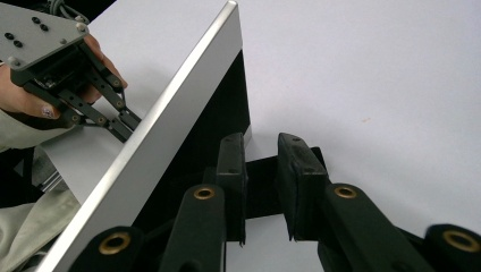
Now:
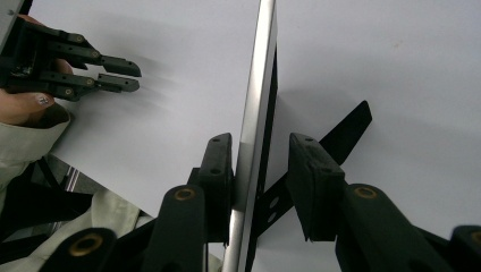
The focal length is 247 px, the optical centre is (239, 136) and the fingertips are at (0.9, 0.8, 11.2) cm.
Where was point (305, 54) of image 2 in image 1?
[287, 109]
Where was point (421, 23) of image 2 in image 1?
[388, 108]
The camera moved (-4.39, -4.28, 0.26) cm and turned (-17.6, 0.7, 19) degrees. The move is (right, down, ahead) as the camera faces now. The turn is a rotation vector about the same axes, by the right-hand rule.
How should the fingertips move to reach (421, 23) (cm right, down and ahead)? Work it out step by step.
Same point in image 1: (388, 108)
Lens distortion: small
With the camera's turn undone = (388, 108) rotated by (17.6, -0.7, -19) degrees = (369, -27)
Parallax in x = 369 - 421 = -52 px
Pixels from centre = 369 - 239 = 130 px
Depth = (focal length * move right - pixels from centre * move ahead) / parallax = (247 * (-4.39) - 130 * 0.26) / (-52) = (-1084.33 - 33.8) / (-52) = -1118.13 / (-52) = 21.5 cm
Right of the camera ≈ 16.0 cm
Down from the camera ≈ -10.0 cm
From the fingertips = (right, down, depth) - fingertips = (16.0, -10.0, 21.5) - (0.9, 0.8, 11.2) = (15.1, -10.8, 10.3) cm
Would the fingertips close on that exact spot? no
